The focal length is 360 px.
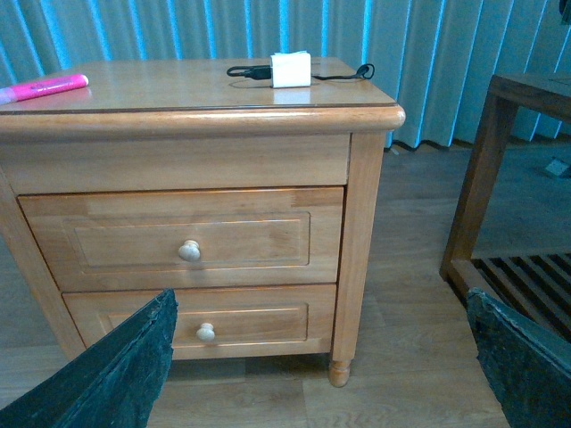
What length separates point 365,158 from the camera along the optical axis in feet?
1.273

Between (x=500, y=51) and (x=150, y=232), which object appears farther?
(x=500, y=51)

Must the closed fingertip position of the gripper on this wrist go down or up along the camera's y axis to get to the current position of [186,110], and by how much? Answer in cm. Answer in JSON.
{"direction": "up", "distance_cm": 13.0}

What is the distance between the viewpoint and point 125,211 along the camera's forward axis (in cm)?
40.8

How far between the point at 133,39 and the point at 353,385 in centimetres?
134.1

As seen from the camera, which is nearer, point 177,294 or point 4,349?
point 177,294

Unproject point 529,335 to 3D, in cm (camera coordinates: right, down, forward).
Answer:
(5.2, 2.5, 7.6)

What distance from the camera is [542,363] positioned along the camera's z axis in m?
0.072

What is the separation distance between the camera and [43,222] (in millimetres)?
407

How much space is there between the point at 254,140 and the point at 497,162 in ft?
1.948

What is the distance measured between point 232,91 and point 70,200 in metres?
0.222

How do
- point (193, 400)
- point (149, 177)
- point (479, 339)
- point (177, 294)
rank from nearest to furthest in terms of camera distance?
1. point (479, 339)
2. point (149, 177)
3. point (177, 294)
4. point (193, 400)

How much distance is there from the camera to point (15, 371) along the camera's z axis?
658 millimetres

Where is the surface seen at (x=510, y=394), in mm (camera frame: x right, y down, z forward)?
(52, 41, 81)

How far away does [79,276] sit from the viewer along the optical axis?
17.88 inches

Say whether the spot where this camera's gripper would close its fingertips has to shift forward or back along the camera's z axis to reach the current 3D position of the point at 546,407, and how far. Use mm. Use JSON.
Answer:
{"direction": "back", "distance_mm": 29}

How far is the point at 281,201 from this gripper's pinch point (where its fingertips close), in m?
0.314

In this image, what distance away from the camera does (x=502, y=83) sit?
64.4cm

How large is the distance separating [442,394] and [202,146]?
579 mm

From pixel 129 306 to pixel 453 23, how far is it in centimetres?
160.9

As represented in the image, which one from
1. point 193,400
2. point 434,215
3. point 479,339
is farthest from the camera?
point 434,215

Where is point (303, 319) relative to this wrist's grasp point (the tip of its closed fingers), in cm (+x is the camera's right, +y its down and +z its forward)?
(1.8, 12.6, 42.0)

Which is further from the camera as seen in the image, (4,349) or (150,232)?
(4,349)

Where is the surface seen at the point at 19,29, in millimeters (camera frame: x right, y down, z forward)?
(-910, -643, 1200)

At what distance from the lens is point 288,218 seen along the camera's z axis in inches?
16.70

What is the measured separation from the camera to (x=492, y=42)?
4.736ft

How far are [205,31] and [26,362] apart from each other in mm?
1192
